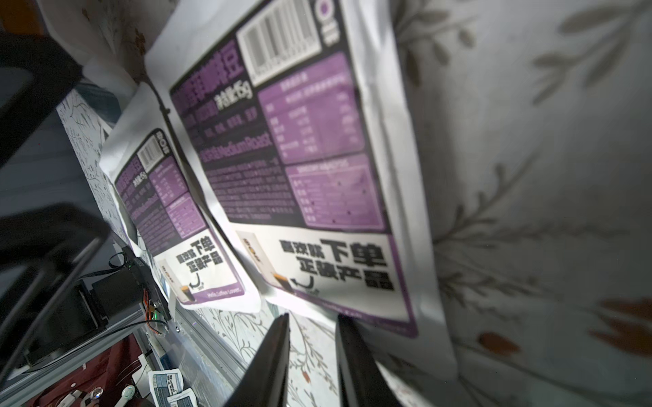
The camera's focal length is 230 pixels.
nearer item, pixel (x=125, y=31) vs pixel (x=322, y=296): pixel (x=322, y=296)
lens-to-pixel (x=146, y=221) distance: 0.149 m
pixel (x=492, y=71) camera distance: 0.044 m
